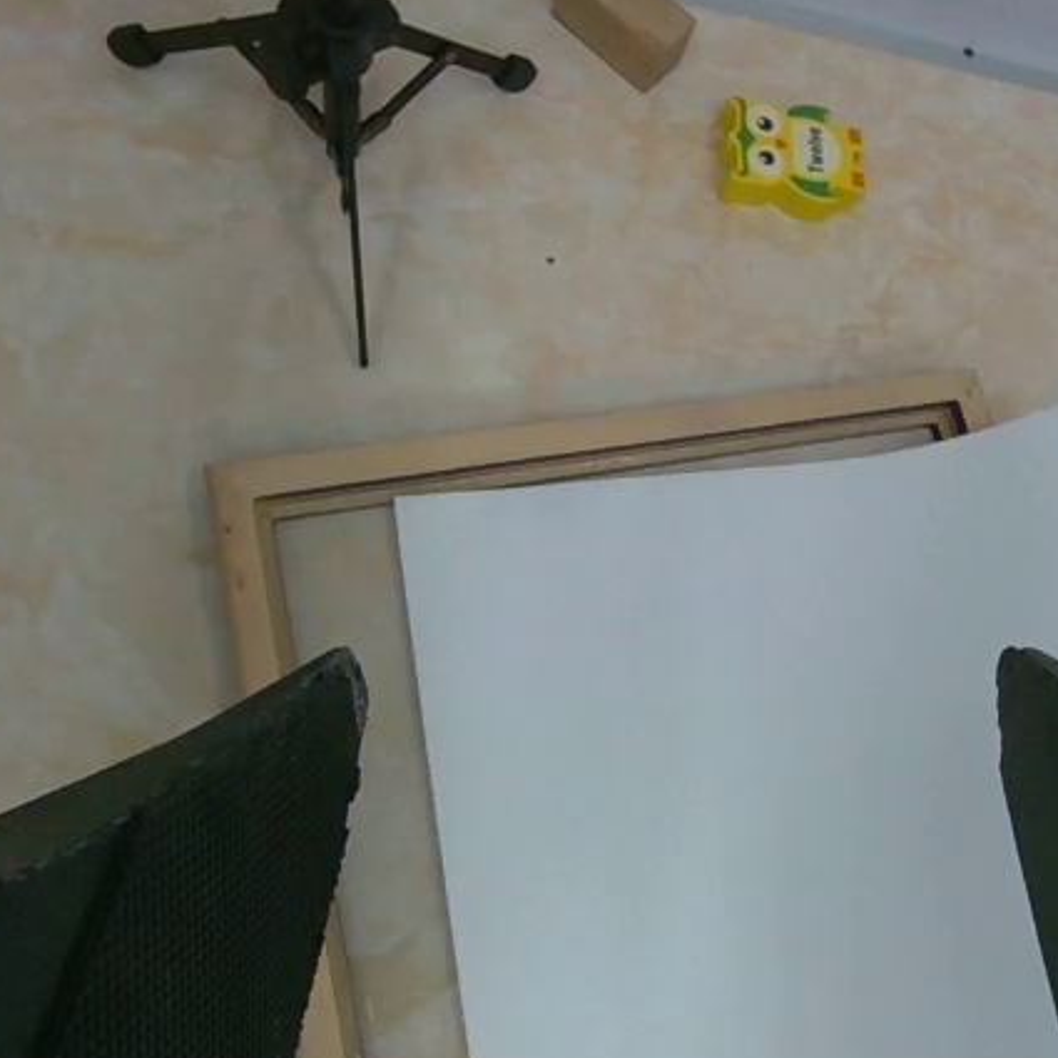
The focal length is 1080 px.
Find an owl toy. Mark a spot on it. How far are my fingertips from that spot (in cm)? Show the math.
Where the fingertips would meet: pixel (682, 678), depth ≈ 14.9 cm
Owl toy: pixel (792, 153), depth ≈ 51.1 cm
Ahead = object depth − fingertip depth = 51.1 − 14.9 = 36.2 cm
Right of the fingertips ≈ 5.3 cm
Down from the fingertips ≈ -20.2 cm
Straight-line distance = √(ahead² + right² + down²) = √(36.2² + 5.3² + (-20.2)²) = 41.8 cm
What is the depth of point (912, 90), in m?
0.570
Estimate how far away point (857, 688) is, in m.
0.459
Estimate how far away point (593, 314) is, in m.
0.476
